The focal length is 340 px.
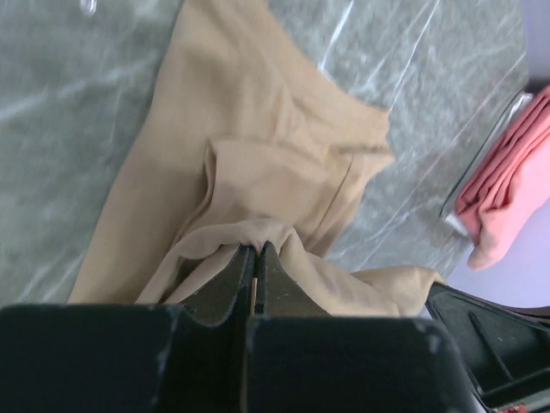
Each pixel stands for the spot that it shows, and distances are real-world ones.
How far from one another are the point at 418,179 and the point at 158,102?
34.5cm

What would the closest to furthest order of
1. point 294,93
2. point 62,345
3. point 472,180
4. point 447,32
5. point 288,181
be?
1. point 62,345
2. point 294,93
3. point 288,181
4. point 447,32
5. point 472,180

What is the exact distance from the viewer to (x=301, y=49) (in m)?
0.229

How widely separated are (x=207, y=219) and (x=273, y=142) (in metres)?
0.072

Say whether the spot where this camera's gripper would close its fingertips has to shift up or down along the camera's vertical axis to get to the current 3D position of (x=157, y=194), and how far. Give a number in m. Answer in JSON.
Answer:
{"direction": "up", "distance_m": 0.026}

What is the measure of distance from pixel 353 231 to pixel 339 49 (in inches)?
8.05

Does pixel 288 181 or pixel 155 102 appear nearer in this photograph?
pixel 155 102

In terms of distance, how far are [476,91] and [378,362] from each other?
477 mm

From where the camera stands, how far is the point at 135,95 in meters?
0.179

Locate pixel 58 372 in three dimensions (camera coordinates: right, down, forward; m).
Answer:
(-0.019, 0.015, 0.030)

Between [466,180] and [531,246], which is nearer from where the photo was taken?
[466,180]

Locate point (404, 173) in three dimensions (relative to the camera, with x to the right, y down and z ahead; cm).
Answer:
(15.4, -4.2, 39.5)

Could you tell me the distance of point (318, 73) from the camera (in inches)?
9.64

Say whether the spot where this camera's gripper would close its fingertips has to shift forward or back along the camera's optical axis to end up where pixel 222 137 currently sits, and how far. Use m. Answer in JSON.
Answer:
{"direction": "forward", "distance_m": 0.066}

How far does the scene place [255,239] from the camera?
147mm

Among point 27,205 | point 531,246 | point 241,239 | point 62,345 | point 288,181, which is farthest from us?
point 531,246

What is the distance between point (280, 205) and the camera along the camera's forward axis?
26.6cm

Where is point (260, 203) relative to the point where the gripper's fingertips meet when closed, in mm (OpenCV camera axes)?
(-4, -22, 103)

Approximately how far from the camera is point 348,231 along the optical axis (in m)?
0.378

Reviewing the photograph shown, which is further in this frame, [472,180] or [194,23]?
[472,180]

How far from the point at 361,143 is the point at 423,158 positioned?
5.62 inches

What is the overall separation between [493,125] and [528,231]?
0.315m

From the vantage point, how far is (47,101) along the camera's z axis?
0.157 metres

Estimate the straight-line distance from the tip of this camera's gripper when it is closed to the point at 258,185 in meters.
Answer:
0.100

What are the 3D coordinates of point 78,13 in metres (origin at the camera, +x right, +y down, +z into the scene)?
(-0.088, -0.088, 0.149)

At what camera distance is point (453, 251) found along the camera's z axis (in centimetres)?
65.8

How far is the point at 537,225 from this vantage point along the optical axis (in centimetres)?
67.0
